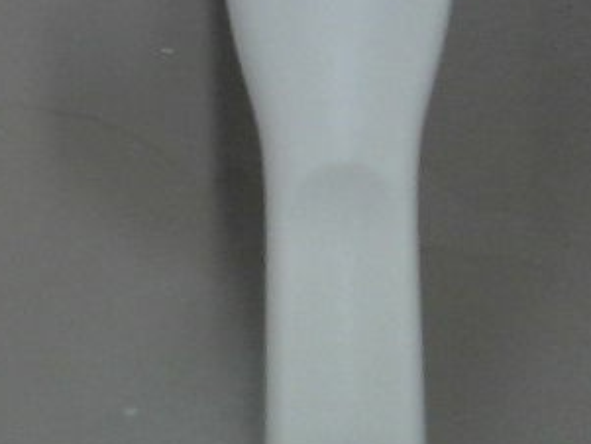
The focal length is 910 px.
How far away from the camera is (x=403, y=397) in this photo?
13.3cm

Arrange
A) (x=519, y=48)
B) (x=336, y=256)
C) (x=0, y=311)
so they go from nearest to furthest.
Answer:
(x=336, y=256) → (x=519, y=48) → (x=0, y=311)

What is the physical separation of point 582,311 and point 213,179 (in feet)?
0.349

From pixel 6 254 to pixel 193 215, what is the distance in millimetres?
54

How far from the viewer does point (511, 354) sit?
0.255 meters

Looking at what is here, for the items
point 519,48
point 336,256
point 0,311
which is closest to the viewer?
point 336,256

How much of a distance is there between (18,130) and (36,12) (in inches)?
1.29

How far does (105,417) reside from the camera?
26.3cm

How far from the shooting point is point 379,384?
0.435 feet

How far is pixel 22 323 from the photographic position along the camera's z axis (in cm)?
25.8

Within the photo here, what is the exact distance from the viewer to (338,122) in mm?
135

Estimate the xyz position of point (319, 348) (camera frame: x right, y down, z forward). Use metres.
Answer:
(0.003, 0.018, 0.133)

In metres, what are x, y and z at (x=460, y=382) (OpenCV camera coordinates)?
(0.045, 0.044, 0.257)

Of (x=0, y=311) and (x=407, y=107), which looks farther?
(x=0, y=311)

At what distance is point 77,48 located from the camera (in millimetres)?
241

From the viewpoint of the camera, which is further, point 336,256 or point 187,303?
point 187,303

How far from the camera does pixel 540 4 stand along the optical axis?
235mm

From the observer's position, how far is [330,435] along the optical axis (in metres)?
0.131

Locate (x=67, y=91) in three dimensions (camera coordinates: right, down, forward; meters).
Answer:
(-0.062, -0.036, 0.244)

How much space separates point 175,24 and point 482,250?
10.3 centimetres

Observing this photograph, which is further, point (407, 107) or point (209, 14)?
point (209, 14)
